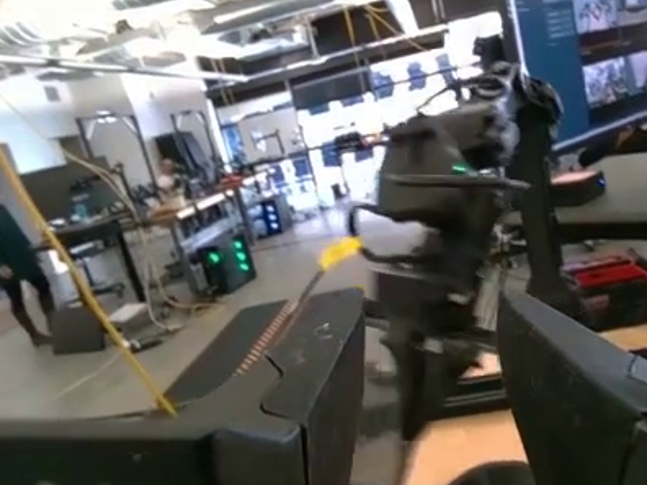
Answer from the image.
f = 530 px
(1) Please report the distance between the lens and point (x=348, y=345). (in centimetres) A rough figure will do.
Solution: 8 centimetres
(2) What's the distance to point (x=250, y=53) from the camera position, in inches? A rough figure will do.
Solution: 241 inches
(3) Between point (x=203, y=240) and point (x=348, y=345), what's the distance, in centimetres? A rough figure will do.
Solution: 533 centimetres
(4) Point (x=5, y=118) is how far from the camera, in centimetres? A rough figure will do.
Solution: 583 centimetres
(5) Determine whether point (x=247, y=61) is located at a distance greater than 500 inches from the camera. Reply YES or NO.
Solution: NO
